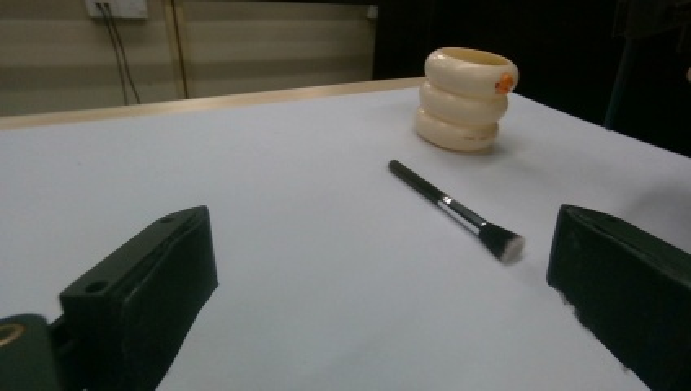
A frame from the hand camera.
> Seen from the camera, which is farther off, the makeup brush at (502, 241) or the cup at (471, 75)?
cup
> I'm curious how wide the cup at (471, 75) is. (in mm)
98
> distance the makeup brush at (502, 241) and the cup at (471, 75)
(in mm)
185
